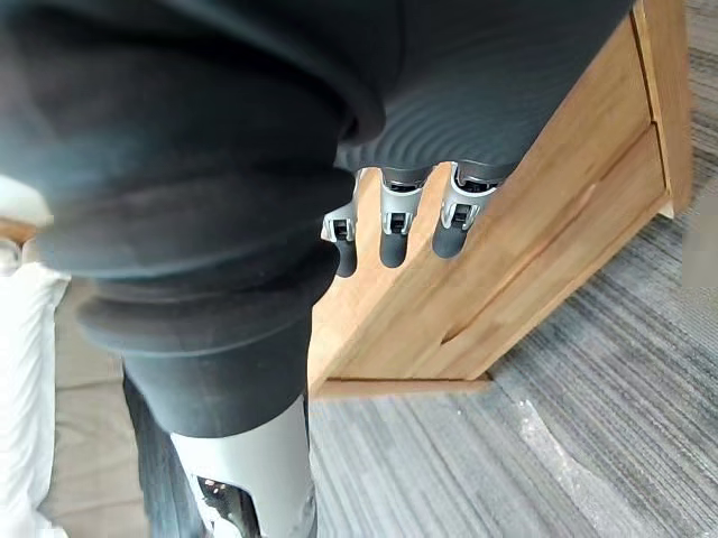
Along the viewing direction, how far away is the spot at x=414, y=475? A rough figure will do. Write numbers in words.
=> Sixty-eight centimetres
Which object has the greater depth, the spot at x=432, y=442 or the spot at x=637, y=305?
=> The spot at x=432, y=442
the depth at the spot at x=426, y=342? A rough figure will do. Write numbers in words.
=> Thirty-six centimetres
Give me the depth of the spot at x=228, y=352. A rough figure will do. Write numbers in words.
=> Six centimetres
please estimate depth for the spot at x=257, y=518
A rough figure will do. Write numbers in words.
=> Seven centimetres
